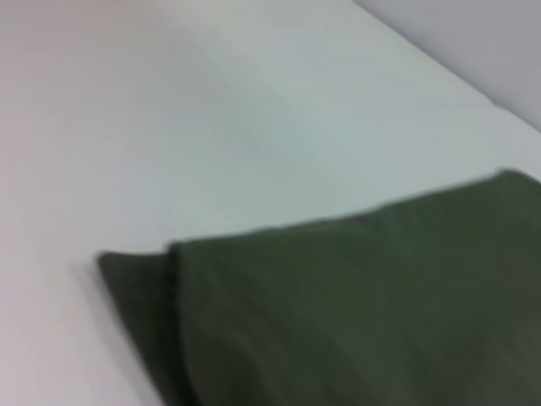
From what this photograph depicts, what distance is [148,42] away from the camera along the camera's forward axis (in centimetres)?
57.3

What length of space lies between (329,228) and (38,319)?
0.748 ft

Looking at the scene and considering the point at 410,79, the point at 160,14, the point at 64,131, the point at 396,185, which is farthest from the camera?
the point at 410,79

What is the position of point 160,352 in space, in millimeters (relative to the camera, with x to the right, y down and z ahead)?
(-55, 77, 272)

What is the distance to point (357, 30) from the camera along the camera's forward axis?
947 millimetres

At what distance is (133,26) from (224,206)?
310mm

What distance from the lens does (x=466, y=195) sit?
1.788 ft

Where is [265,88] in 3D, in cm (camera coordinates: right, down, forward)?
(0.1, -13.6, 59.5)

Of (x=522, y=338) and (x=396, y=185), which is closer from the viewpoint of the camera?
(x=522, y=338)

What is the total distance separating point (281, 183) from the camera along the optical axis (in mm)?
448

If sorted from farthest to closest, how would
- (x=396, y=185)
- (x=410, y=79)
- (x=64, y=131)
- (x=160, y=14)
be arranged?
(x=410, y=79) → (x=160, y=14) → (x=396, y=185) → (x=64, y=131)

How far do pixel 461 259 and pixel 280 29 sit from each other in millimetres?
481

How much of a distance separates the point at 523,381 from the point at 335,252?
15.5cm

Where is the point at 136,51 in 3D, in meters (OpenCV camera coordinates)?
(-0.134, -0.163, 0.544)

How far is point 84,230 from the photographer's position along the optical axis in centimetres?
32.3

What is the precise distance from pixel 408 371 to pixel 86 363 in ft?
0.630

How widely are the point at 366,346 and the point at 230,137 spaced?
0.772 feet

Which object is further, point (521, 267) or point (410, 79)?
point (410, 79)

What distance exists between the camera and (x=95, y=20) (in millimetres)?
567

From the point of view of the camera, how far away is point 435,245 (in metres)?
0.454

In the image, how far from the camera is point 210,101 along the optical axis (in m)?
0.519

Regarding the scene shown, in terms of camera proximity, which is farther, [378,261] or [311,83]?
[311,83]

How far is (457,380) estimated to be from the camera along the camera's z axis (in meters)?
0.334
